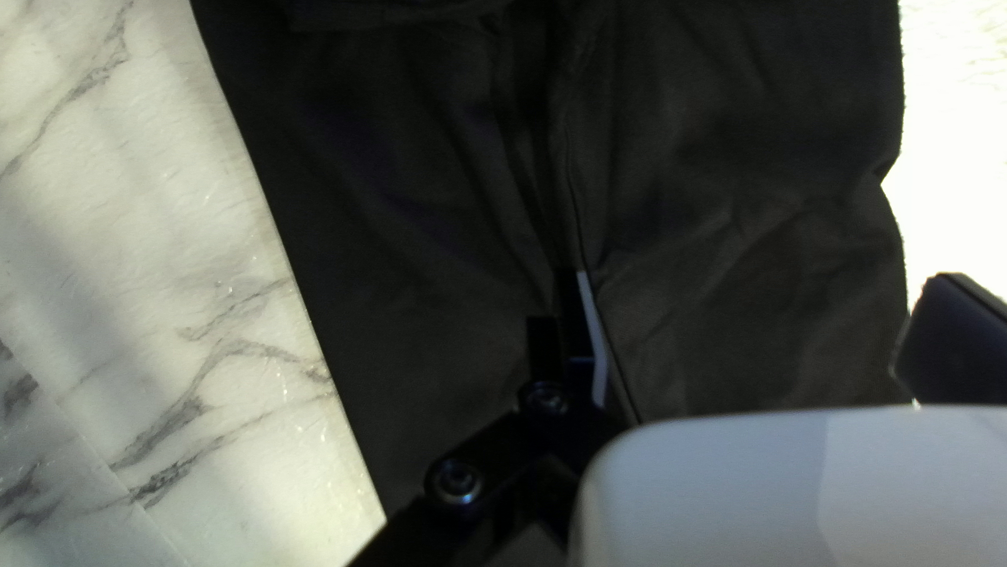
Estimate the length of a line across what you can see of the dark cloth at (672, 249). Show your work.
True size ≈ 24.1 cm
Edges: (289, 256), (901, 246)
Size in pixels = sqrt((901 - 289)^2 + (256 - 246)^2) = 612 px
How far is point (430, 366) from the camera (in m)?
0.250
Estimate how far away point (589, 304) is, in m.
0.131
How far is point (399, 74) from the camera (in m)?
0.206
